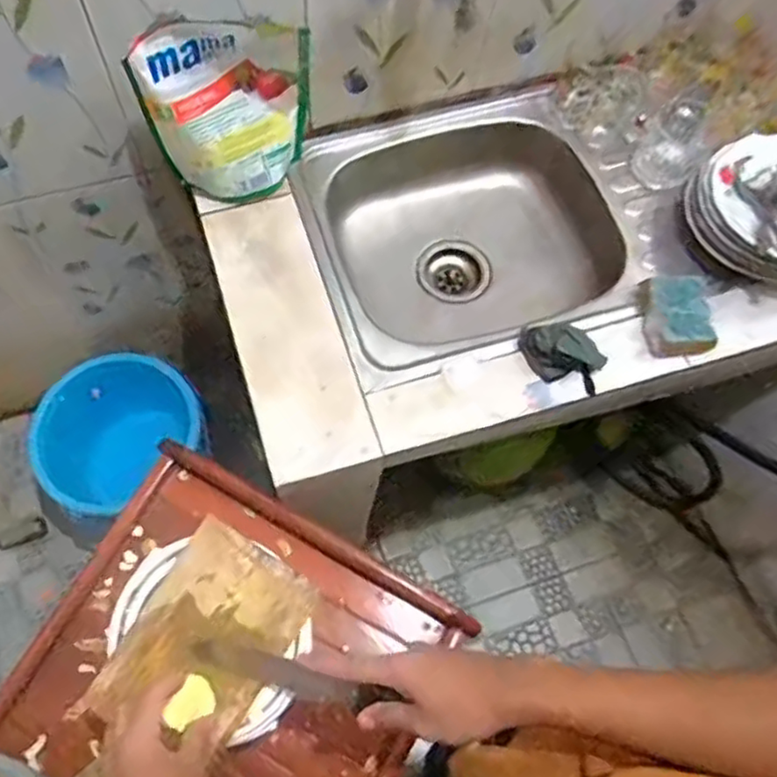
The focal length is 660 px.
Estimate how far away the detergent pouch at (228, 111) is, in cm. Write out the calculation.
Endpoints: (122, 65), (309, 65)
Actual size ≈ 22.9 cm
Apparent size = 309 − 122 = 187 px
Depth = focal length × actual size / apparent size = 660 × 22.9 / 187 = 80.8 cm
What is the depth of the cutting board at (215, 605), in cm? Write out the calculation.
Endpoints: (232, 527), (106, 722)
Actual size ≈ 20.2 cm
Apparent size = √((232 − 106)² + (722 − 527)²) = 232 px
Depth = focal length × actual size / apparent size = 660 × 20.2 / 232 = 57.5 cm
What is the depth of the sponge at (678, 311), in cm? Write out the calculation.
Endpoints: (678, 275), (678, 356)
Actual size ≈ 10.3 cm
Apparent size = 356 − 275 = 81 px
Depth = focal length × actual size / apparent size = 660 × 10.3 / 81 = 83.9 cm
